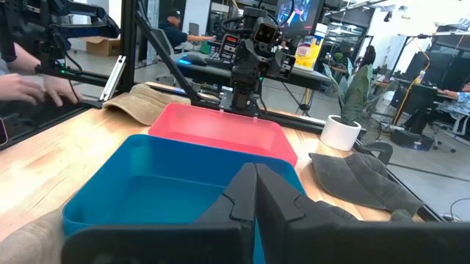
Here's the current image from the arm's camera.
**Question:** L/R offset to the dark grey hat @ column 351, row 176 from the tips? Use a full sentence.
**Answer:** The side offset from the fingertips to the dark grey hat @ column 351, row 176 works out to 21.8 centimeters to the right.

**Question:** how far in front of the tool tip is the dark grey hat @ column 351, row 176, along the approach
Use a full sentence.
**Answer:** Looking down the gripper's axis, the fingertips are behind the dark grey hat @ column 351, row 176 by 30.6 centimeters.

